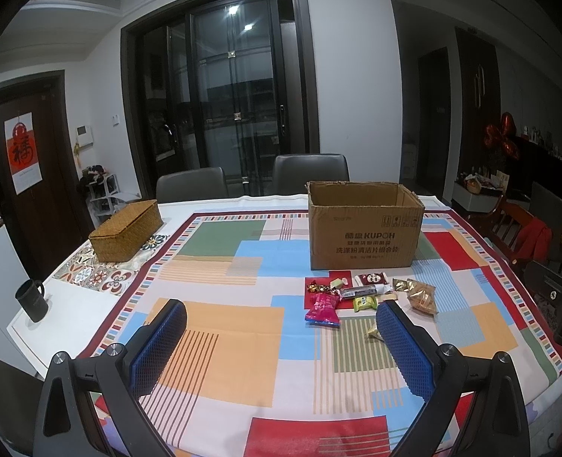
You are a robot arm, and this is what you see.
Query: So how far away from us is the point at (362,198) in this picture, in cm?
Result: Its depth is about 53.4 cm.
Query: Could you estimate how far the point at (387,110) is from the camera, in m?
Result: The depth is 1.287 m.
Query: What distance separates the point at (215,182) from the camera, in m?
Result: The depth is 1.003 m.
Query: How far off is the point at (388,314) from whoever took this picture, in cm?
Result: The camera is 9.5 cm from the point at (388,314).
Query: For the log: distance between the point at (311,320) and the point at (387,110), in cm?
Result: Roughly 148.9 cm.
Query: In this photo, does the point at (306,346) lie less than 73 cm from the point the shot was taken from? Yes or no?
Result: Yes
